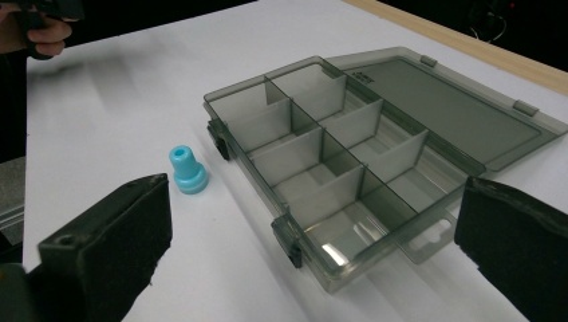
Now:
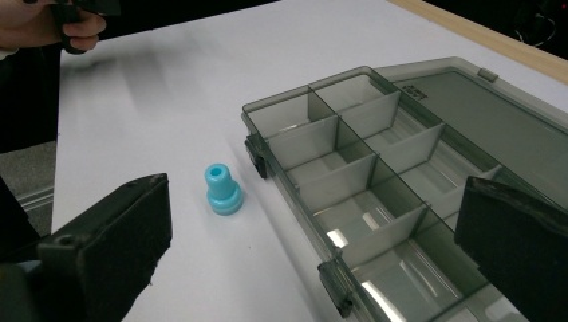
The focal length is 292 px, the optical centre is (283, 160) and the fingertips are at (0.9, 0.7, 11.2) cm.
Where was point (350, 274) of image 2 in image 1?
[297, 225]
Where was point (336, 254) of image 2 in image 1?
[285, 210]
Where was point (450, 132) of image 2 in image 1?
[389, 107]
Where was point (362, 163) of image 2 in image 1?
[310, 136]
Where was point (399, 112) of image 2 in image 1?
[348, 94]
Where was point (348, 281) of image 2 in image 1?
[295, 230]
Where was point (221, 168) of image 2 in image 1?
[184, 149]
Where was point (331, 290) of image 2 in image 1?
[282, 242]
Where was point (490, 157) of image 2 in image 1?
[420, 124]
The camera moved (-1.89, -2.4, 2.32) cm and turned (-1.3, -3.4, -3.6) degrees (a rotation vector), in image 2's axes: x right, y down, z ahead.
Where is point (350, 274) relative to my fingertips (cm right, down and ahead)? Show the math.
In image 1: (297, 225)
Lens distortion: small
With the camera's turn undone = (297, 225) rotated by (1.3, 3.4, 3.6) degrees = (310, 220)
Parallax in y = 220 − 274 = -54 px
Pixels from centre = 220 − 160 = 60 px
Depth = (focal length × move down − pixels from centre × move ahead) / parallax = (292 × (-2.4) − 60 × 2.32) / (-54) = (-700.8 − 139.2) / (-54) = -840 / (-54) = 15.6 cm
Right of the camera = (x − centre x) × depth / focal length = (350 − 283) × 15.6 / 292 = 3.6 cm
Down from the camera = (y − centre y) × depth / focal length = (274 − 160) × 15.6 / 292 = 6.1 cm
Offset = (right, down, depth) − fingertips = (3.6, 6.1, 15.6) − (0.9, 0.7, 11.2) = (2.7, 5.4, 4.4) cm
Is that point where the fingertips would close? no
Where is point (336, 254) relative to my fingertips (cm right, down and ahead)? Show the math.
In image 1: (285, 210)
Lens distortion: small
With the camera's turn undone = (285, 210) rotated by (1.3, 3.4, 3.6) degrees = (299, 204)
Parallax in y = 204 − 254 = -50 px
Pixels from centre = 204 − 160 = 44 px
Depth = (focal length × move down − pixels from centre × move ahead) / parallax = (292 × (-2.4) − 44 × 2.32) / (-50) = (-700.8 − 102.08) / (-50) = -802.88 / (-50) = 16.1 cm
Right of the camera = (x − centre x) × depth / focal length = (336 − 283) × 16.1 / 292 = 2.9 cm
Down from the camera = (y − centre y) × depth / focal length = (254 − 160) × 16.1 / 292 = 5.2 cm
Offset = (right, down, depth) − fingertips = (2.9, 5.2, 16.1) − (0.9, 0.7, 11.2) = (2.0, 4.5, 4.9) cm
Is that point where the fingertips would close? no
